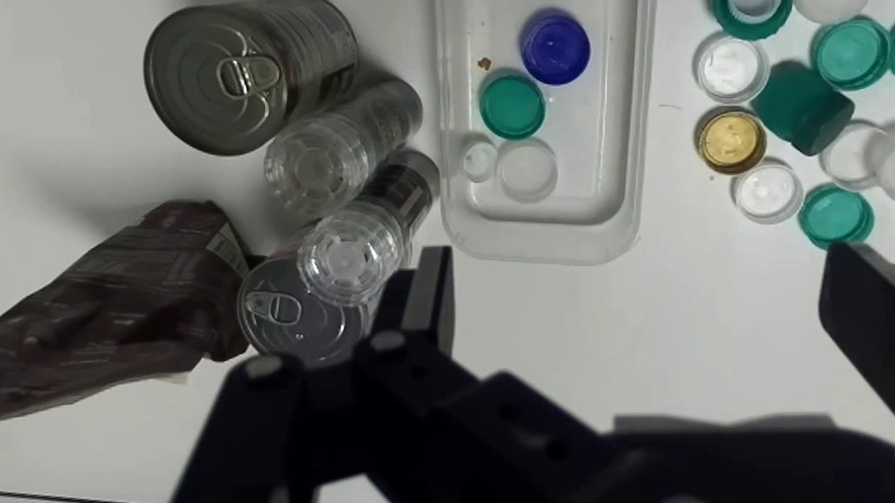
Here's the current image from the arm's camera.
Which would leave less of the scene visible when the robot holds it up to its camera, the blue cap at x=554, y=41 or the container at x=251, y=61? Return JSON.
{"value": "the container"}

Hit the container at x=251, y=61 from its left side, as seen in the image: would it move toward the picture's middle? Return JSON.
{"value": "yes"}

